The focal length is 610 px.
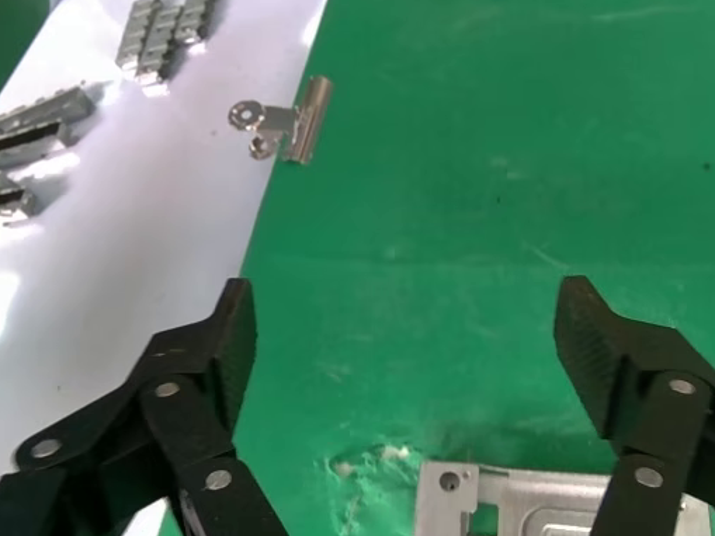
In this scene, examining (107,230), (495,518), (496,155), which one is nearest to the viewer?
(495,518)

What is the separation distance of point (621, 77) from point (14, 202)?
61.5 centimetres

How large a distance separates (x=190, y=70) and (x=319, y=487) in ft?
1.907

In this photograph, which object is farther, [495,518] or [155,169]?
[155,169]

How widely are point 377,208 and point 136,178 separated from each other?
37.2 centimetres

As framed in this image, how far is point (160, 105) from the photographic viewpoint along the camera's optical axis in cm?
71.9

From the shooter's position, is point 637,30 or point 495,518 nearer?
point 495,518

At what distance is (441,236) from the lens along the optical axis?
370 mm

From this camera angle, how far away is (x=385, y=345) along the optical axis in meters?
0.345

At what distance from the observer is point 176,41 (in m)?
0.769

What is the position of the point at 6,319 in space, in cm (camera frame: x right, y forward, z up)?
(-33.9, 58.9, -5.0)

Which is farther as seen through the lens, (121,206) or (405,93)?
(121,206)

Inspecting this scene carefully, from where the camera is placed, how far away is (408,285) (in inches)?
14.16

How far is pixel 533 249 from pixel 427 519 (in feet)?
0.525

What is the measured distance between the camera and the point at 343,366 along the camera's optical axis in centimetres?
34.6

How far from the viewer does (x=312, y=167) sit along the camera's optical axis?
1.389 ft

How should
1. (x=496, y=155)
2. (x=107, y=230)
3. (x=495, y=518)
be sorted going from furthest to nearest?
(x=107, y=230) → (x=496, y=155) → (x=495, y=518)

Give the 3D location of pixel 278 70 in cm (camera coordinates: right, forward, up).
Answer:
(-8.9, 69.4, 22.4)

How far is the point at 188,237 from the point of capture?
1.933 feet

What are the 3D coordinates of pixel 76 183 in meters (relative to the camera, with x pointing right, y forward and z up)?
(-0.313, 0.682, 0.095)

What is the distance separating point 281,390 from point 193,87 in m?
0.492

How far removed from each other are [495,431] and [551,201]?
0.465ft

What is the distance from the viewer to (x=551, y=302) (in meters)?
0.332
